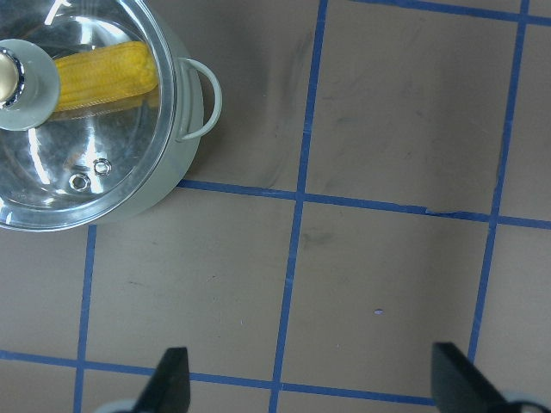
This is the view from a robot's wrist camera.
The lateral correction needed for the lid @ (75, 163) is to the left.
For the fingertips to be even with the lid @ (75, 163), the arm must advance 9.6 inches.
